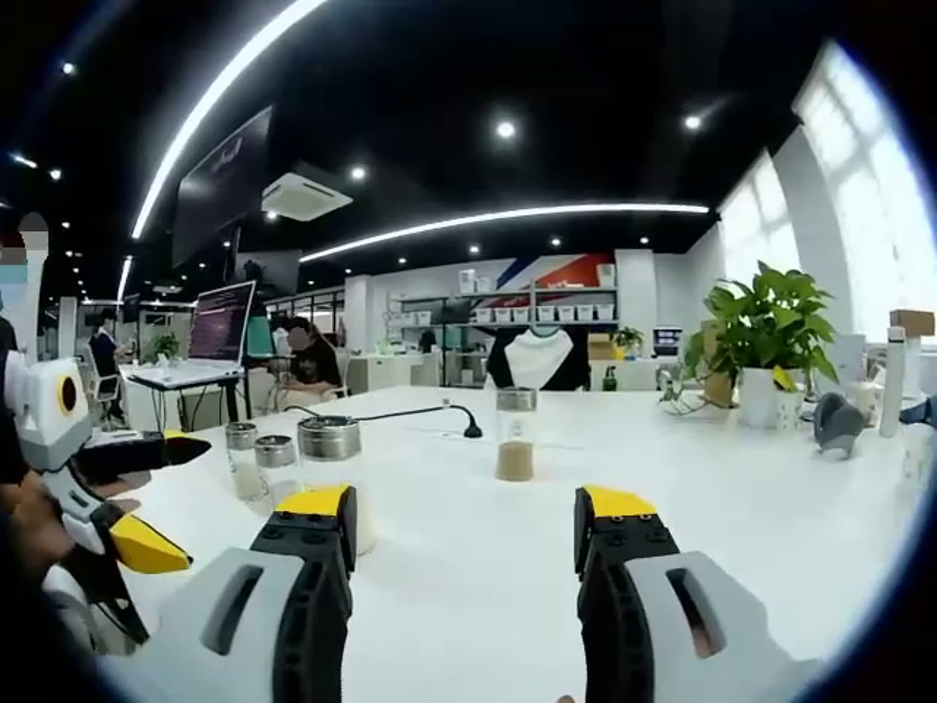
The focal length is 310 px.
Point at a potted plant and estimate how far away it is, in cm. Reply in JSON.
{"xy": [630, 337], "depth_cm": 284.3}
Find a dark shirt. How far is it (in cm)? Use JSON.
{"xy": [314, 365], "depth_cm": 222.0}
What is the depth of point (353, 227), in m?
4.359
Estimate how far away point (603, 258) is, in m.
4.962
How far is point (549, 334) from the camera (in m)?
1.292
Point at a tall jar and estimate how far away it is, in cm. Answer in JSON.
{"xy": [516, 402], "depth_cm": 39.0}
